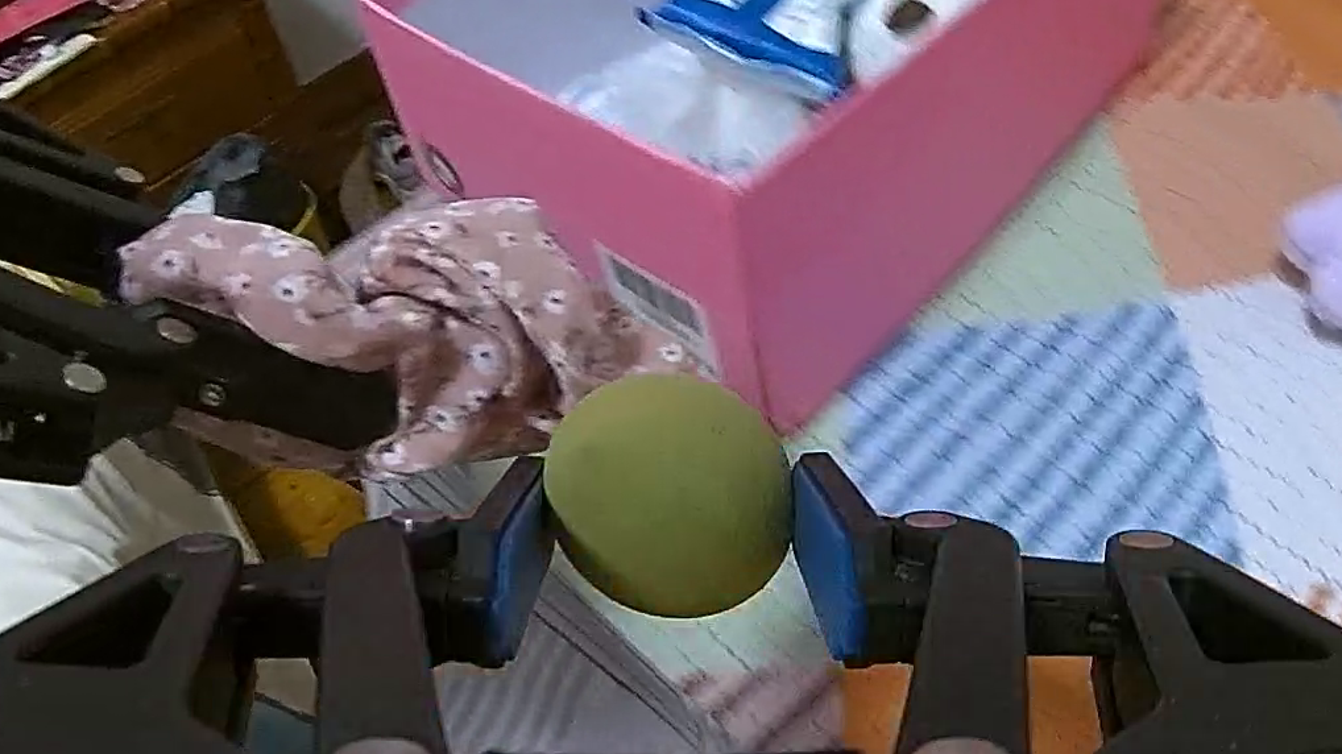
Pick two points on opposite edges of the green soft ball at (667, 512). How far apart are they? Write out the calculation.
True span ≈ 3.3 cm
Edge pixels: (667, 375), (667, 616)
Span in pixels = 616 - 375 = 241 px
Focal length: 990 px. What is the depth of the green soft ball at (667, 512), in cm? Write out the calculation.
Depth = focal length × true span / span in pixels = 990 × 3.3 / 241 = 13.6 cm
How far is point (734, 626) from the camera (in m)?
0.267
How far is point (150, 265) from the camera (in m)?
0.166
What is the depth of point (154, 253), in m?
0.167
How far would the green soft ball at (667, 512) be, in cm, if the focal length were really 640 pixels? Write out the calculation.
Depth = focal length × true span / span in pixels = 640 × 3.3 / 241 = 8.8 cm
